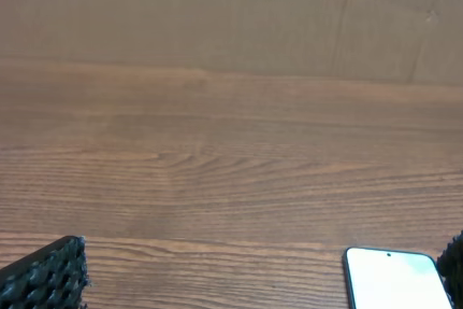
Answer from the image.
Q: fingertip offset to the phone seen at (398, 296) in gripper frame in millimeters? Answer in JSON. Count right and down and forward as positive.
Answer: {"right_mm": 109, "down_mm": 155, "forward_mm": 110}
